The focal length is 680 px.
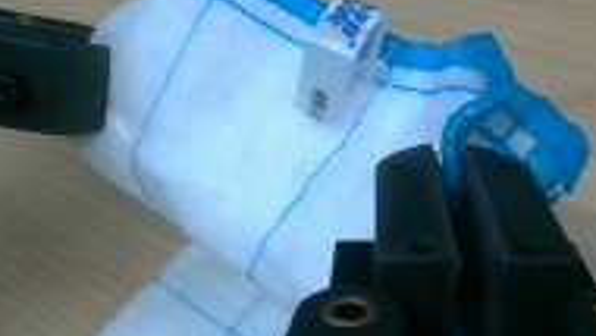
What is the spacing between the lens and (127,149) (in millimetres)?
171

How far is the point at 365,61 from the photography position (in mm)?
121

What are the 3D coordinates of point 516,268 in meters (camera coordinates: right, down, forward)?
(0.023, 0.011, 0.071)

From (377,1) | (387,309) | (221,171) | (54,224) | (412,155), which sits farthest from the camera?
(377,1)

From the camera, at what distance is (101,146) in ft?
0.581

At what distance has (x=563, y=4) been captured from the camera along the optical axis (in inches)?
10.71

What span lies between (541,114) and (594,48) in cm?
16.4

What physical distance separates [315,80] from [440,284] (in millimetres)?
59

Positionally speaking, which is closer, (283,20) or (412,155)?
(412,155)

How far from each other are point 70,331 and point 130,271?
0.090 feet

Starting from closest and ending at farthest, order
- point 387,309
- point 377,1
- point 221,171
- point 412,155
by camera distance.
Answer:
point 387,309
point 412,155
point 221,171
point 377,1

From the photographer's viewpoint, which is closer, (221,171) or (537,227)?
(537,227)

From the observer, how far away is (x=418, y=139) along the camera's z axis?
4.37 inches

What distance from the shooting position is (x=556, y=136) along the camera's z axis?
0.108 metres

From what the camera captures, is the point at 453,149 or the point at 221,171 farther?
the point at 221,171

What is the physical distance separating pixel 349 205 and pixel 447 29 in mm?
190

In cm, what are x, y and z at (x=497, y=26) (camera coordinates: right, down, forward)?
(8.3, -5.9, 27.6)

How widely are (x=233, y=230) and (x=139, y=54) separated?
0.056m

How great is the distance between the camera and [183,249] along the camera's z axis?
0.789 ft

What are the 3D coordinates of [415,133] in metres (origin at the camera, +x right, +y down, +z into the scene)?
(0.020, -0.006, 0.112)

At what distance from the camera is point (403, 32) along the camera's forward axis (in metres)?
0.292

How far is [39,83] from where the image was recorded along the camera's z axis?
0.166 meters

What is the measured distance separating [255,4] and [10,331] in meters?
0.161
